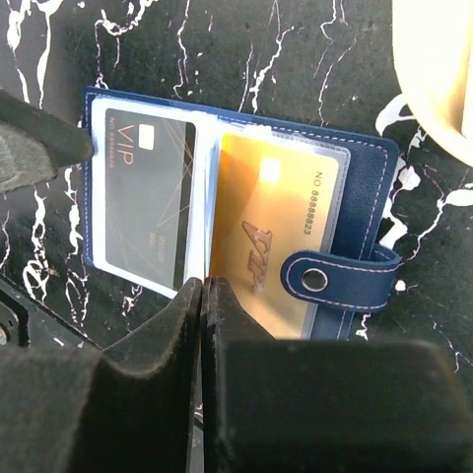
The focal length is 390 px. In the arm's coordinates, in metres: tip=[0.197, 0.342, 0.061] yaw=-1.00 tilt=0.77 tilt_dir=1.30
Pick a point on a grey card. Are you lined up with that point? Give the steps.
Grey card: pixel (145, 196)
Spot straight below the gripper: (242, 258)
Gap right in the picture ≈ -0.056 m
Gap up in the picture ≈ 0.022 m
Picture right, in the arm's axes = (cos(yaw), sin(yaw)) = (cos(-1.00), sin(-1.00)) = (0.540, -0.841)
Picture up, in the arm's axes = (-sin(yaw), cos(yaw)) = (0.841, 0.540)
Move = gap right × picture right + gap up × picture up = -0.056 × (0.540, -0.841) + 0.022 × (0.841, 0.540) = (-0.012, 0.059) m
New position = tip + move = (0.197, 0.342) + (-0.012, 0.059) = (0.185, 0.401) m
Length of the move = √((-0.012)² + 0.059²) = 0.060 m
Lined up (within 0.02 m)? 0.060 ≥ 0.02, so no
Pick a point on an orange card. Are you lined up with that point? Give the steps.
Orange card: pixel (264, 217)
Spot straight below the gripper: (242, 258)
Gap right in the picture ≈ 0.009 m
Gap up in the picture ≈ 0.021 m
Picture right, in the arm's axes = (cos(yaw), sin(yaw)) = (cos(-1.00), sin(-1.00)) = (0.540, -0.841)
Picture up, in the arm's axes = (-sin(yaw), cos(yaw)) = (0.841, 0.540)
Move = gap right × picture right + gap up × picture up = 0.009 × (0.540, -0.841) + 0.021 × (0.841, 0.540) = (0.023, 0.004) m
New position = tip + move = (0.197, 0.342) + (0.023, 0.004) = (0.220, 0.346) m
Length of the move = √(0.023² + 0.004²) = 0.023 m
Lined up (within 0.02 m)? 0.023 ≥ 0.02, so no
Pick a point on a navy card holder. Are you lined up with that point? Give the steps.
Navy card holder: pixel (367, 196)
Spot straight below the gripper: (242, 258)
Gap right in the picture ≈ 0.047 m
Gap up in the picture ≈ 0.033 m
Picture right, in the arm's axes = (cos(yaw), sin(yaw)) = (cos(-1.00), sin(-1.00)) = (0.540, -0.841)
Picture up, in the arm's axes = (-sin(yaw), cos(yaw)) = (0.841, 0.540)
Move = gap right × picture right + gap up × picture up = 0.047 × (0.540, -0.841) + 0.033 × (0.841, 0.540) = (0.053, -0.022) m
New position = tip + move = (0.197, 0.342) + (0.053, -0.022) = (0.250, 0.320) m
Length of the move = √(0.053² + (-0.022)²) = 0.057 m
Lined up (within 0.02 m)? 0.057 ≥ 0.02, so no
